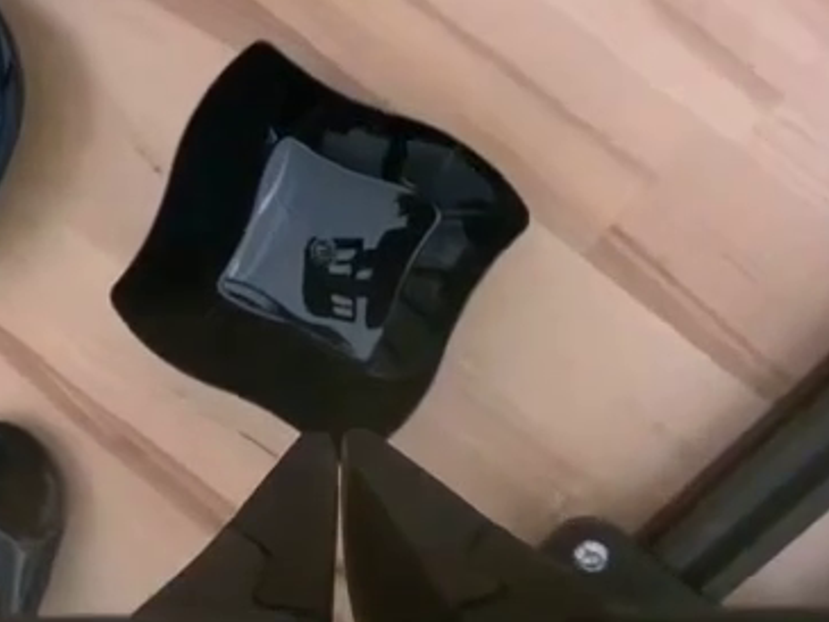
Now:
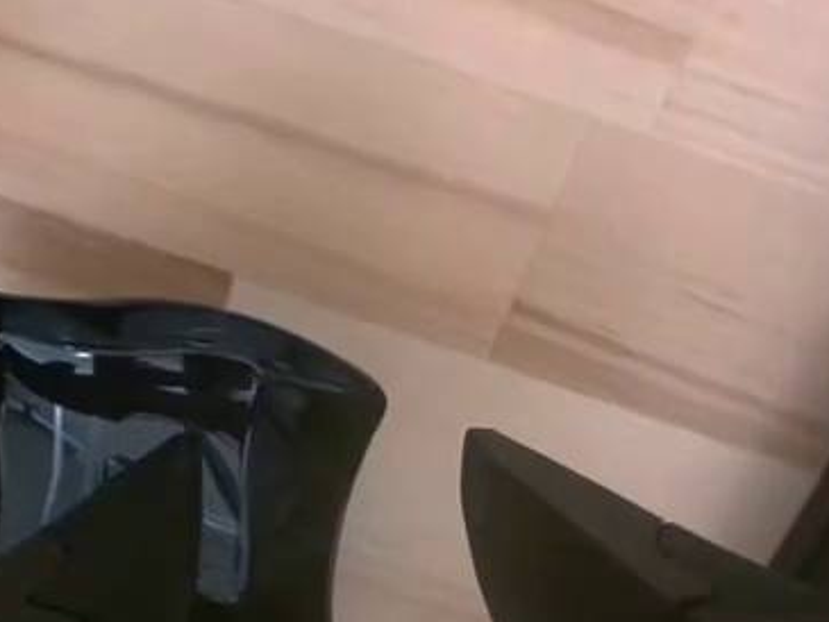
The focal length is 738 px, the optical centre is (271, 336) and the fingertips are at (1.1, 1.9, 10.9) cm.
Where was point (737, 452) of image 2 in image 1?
[723, 372]
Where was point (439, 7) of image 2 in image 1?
[635, 28]
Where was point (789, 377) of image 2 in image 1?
[772, 333]
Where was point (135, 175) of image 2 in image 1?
[413, 70]
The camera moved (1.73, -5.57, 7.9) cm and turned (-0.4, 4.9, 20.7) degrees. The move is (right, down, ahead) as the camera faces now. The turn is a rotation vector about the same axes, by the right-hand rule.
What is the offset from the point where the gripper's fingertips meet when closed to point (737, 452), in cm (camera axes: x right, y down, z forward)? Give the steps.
Match in image 1: (723, 372)
Lens distortion: small
Corrected for the turn = (723, 372) rotated by (0.4, -4.9, -20.7) degrees = (625, 222)
Shift in y = 222 - 452 = -230 px
Pixels from centre = 222 - 336 = -114 px
Depth = (focal length * move down - pixels from centre * move ahead) / shift = (738 * (-5.57) - (-114) * 7.9) / (-230) = (-4110.66 - (-900.6)) / (-230) = -3210.06 / (-230) = 14.0 cm
Right of the camera = (x - centre x) * depth / focal length = (737 - 271) * 14.0 / 738 = 8.8 cm
Down from the camera = (y - centre y) * depth / focal length = (452 - 336) * 14.0 / 738 = 2.2 cm
From the fingertips = (right, down, depth) - fingertips = (8.8, 2.2, 14.0) - (1.1, 1.9, 10.9) = (7.7, 0.3, 3.1) cm
Between the fingers? no
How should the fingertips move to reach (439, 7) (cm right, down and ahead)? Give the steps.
Match in image 1: (635, 28)
Lens distortion: too large to triangulate
Depth ~ 12.2 cm
Right of the camera = (x - centre x) * depth / focal length = (439 - 271) * 12.2 / 738 = 2.8 cm
Down from the camera = (y - centre y) * depth / focal length = (7 - 336) * 12.2 / 738 = -5.4 cm
From the fingertips = (right, down, depth) - fingertips = (2.8, -5.4, 12.2) - (1.1, 1.9, 10.9) = (1.7, -7.3, 1.3) cm
Between the fingers? no
